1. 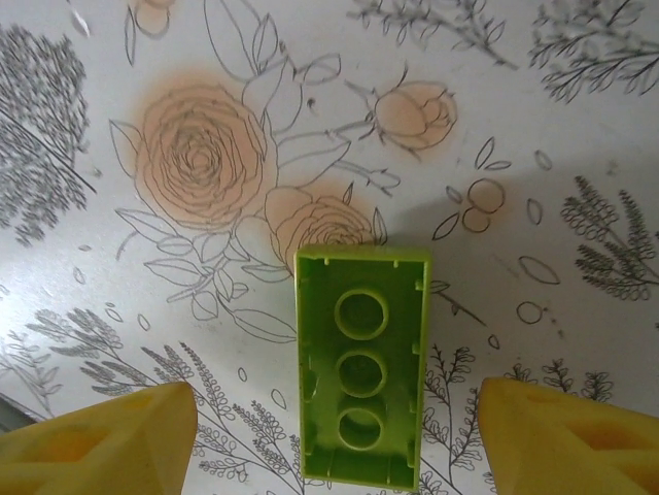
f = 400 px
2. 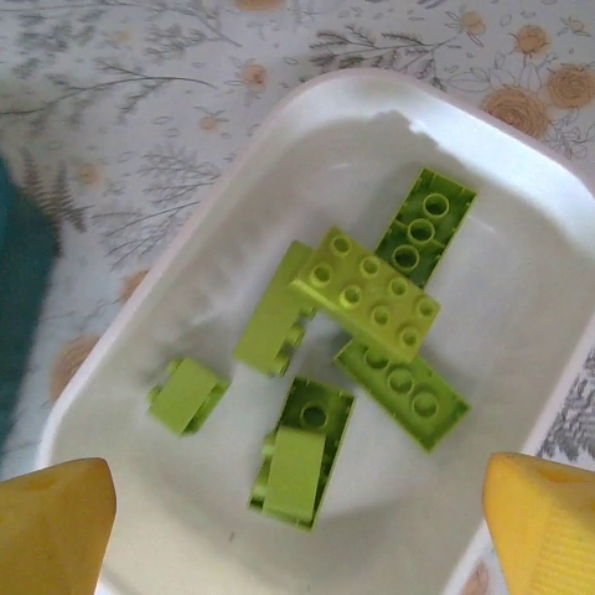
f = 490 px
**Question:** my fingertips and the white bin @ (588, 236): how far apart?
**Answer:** 18cm

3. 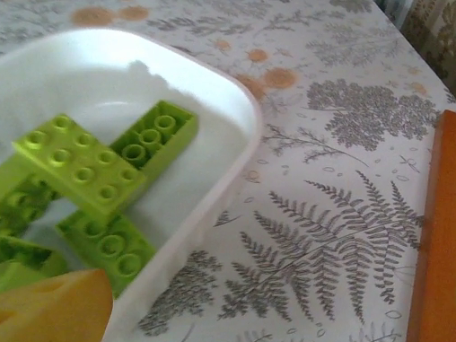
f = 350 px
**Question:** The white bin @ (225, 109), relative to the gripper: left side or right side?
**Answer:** Left

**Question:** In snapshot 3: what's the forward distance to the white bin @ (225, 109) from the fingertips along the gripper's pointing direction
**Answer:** 16cm

